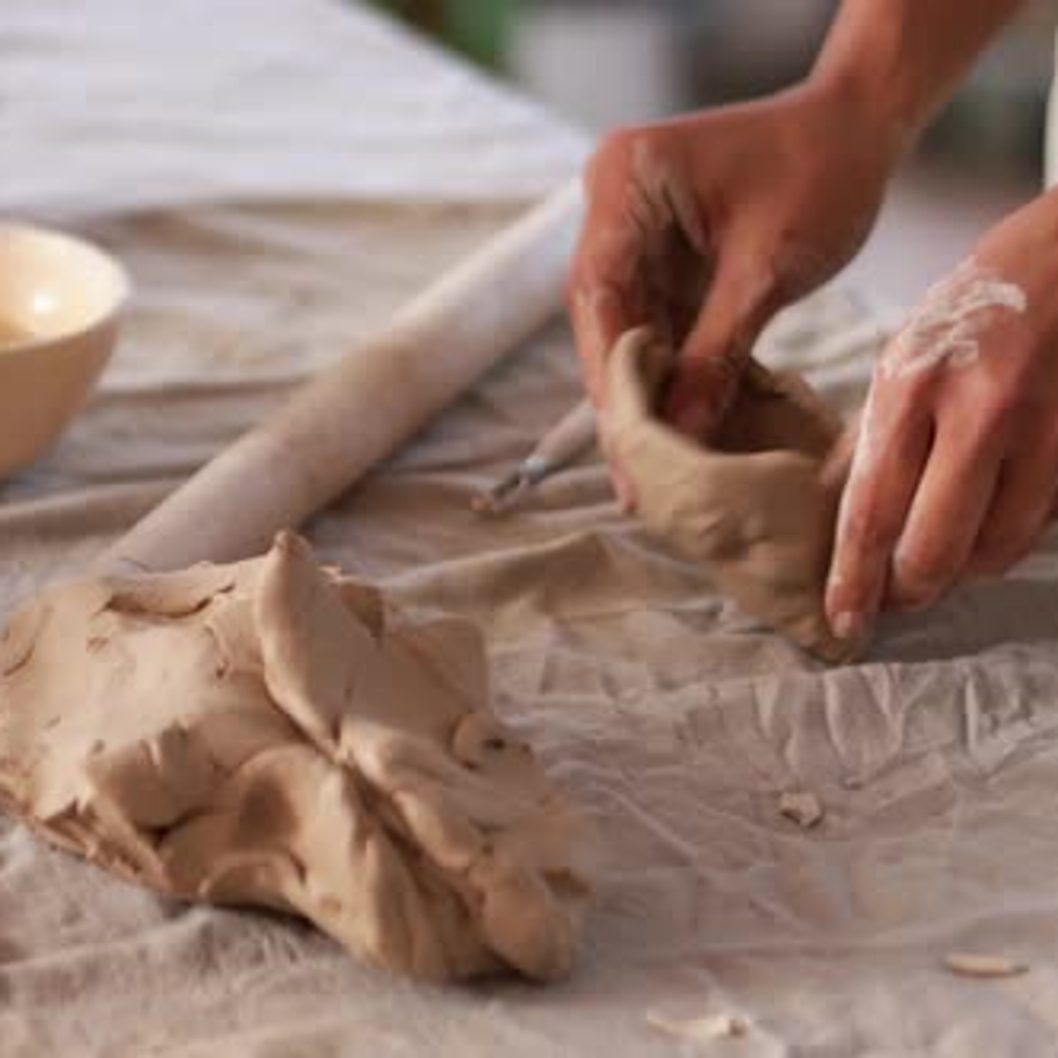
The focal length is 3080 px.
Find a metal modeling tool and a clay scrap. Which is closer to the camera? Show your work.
Metal modeling tool: at (543, 460), depth ≈ 114.6 cm
Clay scrap: at (282, 763), depth ≈ 88.7 cm
Comparison: 88.7 < 114.6
Closer to the camera: clay scrap
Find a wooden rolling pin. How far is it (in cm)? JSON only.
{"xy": [361, 399], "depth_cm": 114.5}
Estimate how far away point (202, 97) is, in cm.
151.2
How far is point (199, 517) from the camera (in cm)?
105.7
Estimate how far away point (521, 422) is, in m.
1.205
